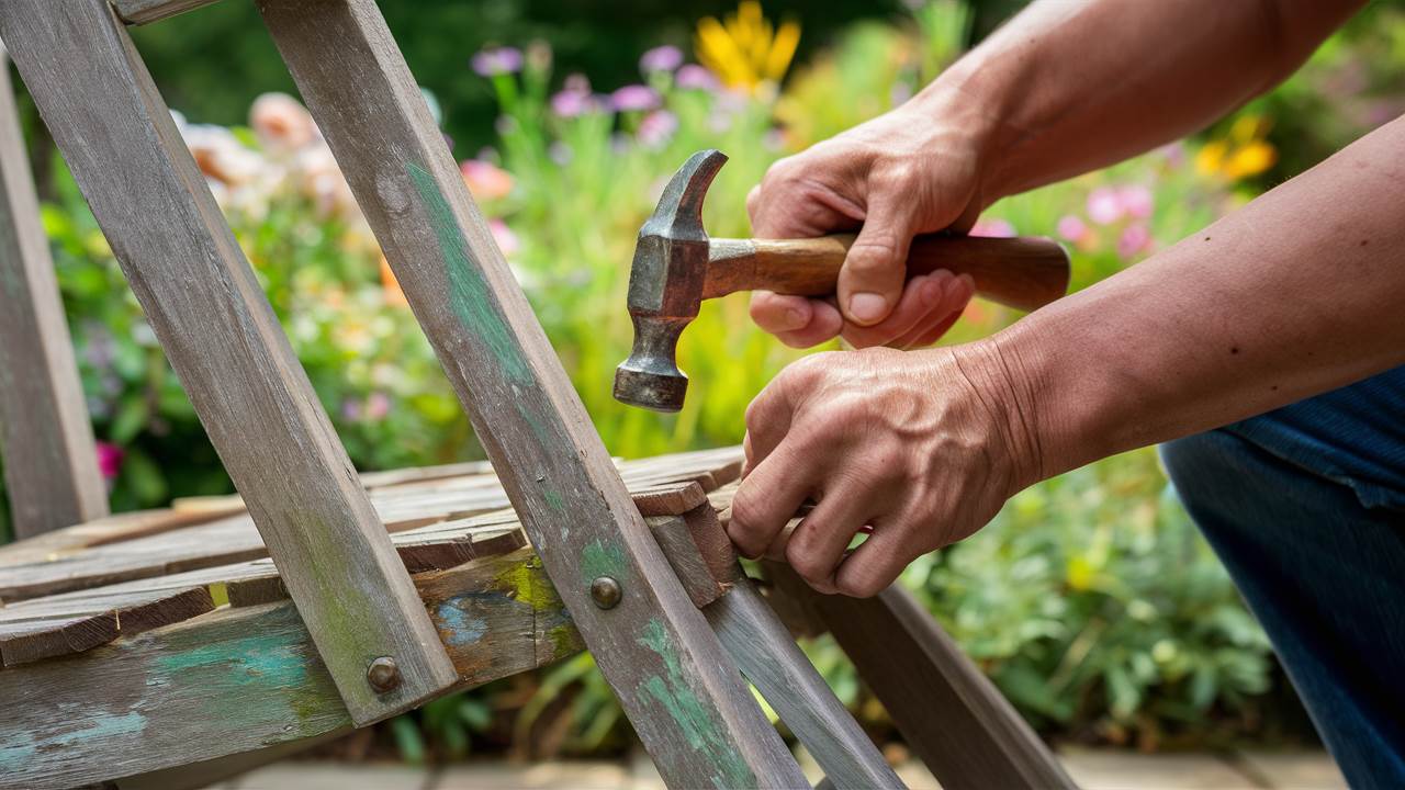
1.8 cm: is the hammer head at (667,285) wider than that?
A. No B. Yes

B

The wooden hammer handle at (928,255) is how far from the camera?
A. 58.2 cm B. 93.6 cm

B

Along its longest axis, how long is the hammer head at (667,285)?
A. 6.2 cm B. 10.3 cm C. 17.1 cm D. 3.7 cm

B

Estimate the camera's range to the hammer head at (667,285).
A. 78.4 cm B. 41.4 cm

A

